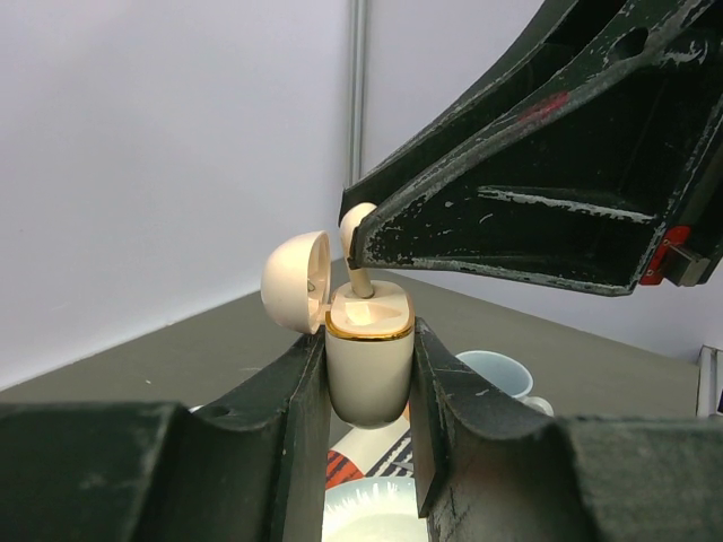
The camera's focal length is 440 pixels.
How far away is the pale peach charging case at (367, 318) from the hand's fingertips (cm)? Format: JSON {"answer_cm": 2.9}
